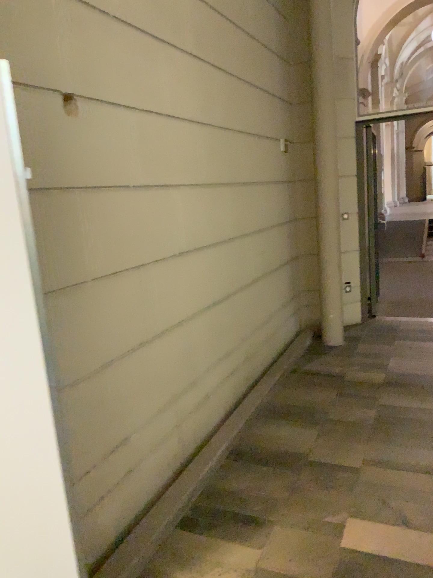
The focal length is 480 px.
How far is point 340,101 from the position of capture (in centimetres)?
433

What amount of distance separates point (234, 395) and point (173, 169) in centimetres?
176

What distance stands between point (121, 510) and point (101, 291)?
3.50ft

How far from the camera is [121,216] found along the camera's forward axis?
2.32 m

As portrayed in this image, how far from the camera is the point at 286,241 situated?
4.82 meters

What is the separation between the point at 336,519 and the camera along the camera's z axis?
2.25 meters

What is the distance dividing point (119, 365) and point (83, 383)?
0.27 m

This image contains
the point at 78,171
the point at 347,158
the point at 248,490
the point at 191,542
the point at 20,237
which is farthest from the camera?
the point at 347,158

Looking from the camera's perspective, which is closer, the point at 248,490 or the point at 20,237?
the point at 20,237

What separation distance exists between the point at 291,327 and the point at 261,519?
270 centimetres

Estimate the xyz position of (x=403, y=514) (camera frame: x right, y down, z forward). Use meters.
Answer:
(0.88, 1.08, 2.23)

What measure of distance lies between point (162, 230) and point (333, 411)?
1.75m

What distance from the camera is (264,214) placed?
165 inches

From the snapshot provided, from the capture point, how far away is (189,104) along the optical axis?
116 inches

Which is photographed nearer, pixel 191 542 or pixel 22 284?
pixel 22 284

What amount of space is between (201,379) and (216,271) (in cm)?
75

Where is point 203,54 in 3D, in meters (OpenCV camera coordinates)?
(-0.08, -1.48, 3.11)

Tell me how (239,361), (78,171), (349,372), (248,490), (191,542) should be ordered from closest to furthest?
(78,171), (191,542), (248,490), (239,361), (349,372)

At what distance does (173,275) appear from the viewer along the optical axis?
2789 millimetres

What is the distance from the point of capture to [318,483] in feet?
8.32

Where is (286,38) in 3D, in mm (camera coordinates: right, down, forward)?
(714, -2457, 4824)

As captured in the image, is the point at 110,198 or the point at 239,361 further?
the point at 239,361

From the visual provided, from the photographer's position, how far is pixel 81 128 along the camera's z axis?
2.04 m
